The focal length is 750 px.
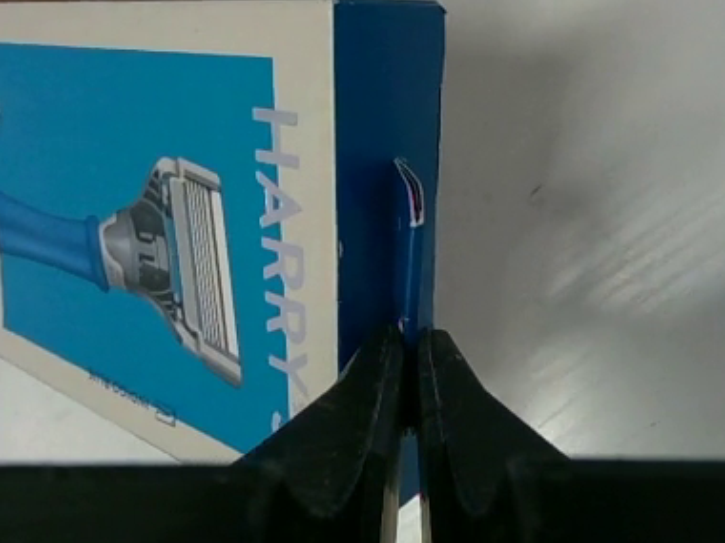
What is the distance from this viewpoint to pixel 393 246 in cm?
13.9

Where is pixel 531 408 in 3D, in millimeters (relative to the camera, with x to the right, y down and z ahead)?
(46, 38, 205)

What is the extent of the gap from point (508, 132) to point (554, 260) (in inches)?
1.51

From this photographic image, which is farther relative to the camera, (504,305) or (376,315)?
(504,305)

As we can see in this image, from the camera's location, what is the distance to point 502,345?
0.685ft

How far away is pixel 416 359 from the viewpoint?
0.424 feet

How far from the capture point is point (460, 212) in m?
0.21

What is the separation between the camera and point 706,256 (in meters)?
0.18

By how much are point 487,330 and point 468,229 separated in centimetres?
2.9

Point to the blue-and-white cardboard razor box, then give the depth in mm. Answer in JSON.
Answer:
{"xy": [121, 231], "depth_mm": 172}

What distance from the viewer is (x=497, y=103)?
0.689ft

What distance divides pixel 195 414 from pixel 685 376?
0.12m

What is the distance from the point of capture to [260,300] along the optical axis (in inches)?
5.76

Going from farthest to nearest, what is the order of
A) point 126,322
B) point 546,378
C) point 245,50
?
point 546,378 > point 126,322 > point 245,50

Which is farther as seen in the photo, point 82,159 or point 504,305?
point 504,305

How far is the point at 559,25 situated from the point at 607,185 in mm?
47

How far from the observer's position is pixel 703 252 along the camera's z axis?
18.4 cm

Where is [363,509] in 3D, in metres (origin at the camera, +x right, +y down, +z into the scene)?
(0.000, 0.025, 0.079)
